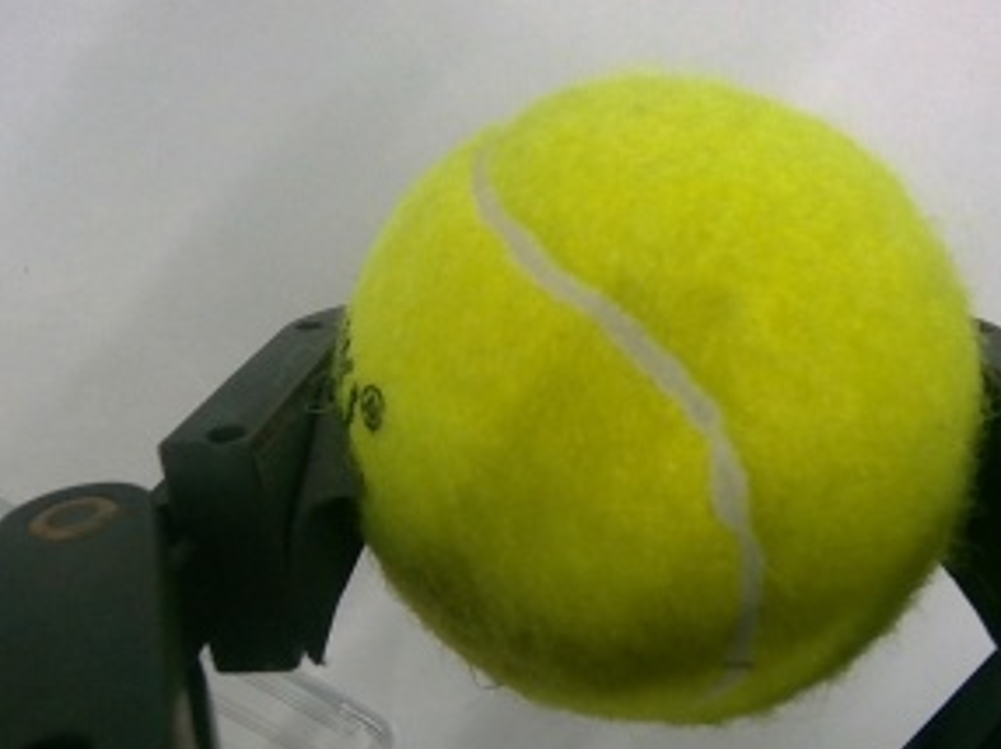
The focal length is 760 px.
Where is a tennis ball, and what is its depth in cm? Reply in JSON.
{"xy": [659, 400], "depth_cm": 6.8}
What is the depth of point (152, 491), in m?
0.076
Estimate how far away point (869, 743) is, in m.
0.207
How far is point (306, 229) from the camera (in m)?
0.152
